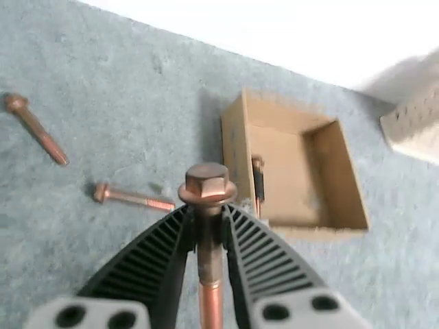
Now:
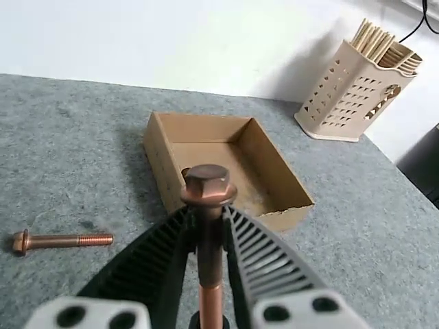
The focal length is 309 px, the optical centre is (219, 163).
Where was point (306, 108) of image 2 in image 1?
[397, 115]
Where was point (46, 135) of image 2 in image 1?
[138, 89]
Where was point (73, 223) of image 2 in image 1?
[144, 184]
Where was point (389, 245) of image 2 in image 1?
[427, 285]
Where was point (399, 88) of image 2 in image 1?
out of view
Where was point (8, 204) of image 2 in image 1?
[95, 153]
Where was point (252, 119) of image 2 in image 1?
[336, 121]
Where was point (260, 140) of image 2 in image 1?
[336, 145]
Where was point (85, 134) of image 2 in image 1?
[171, 96]
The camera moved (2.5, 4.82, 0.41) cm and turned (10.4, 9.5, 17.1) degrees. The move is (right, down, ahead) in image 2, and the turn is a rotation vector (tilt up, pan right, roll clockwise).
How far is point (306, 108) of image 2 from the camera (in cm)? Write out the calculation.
In image 1: (397, 115)
Lens distortion: small
Corrected for the turn = (397, 115) rotated by (-10.4, -9.5, -17.1) degrees = (320, 134)
Parallax in y = 134 - 108 = 26 px
Pixels from centre = 134 - 163 = -29 px
Depth = (focal length * move down - pixels from centre * move ahead) / parallax = (309 * 4.82 - (-29) * 0.41) / 26 = (1489.38 - (-11.89)) / 26 = 1501.27 / 26 = 57.7 cm
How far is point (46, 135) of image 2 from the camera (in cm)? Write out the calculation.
In image 1: (138, 89)
Lens distortion: small
Corrected for the turn = (138, 89) rotated by (-10.4, -9.5, -17.1) degrees = (72, 179)
Parallax in y = 179 - 135 = 44 px
Pixels from centre = 179 - 163 = 16 px
Depth = (focal length * move down - pixels from centre * move ahead) / parallax = (309 * 4.82 - 16 * 0.41) / 44 = (1489.38 - 6.56) / 44 = 1482.82 / 44 = 33.7 cm
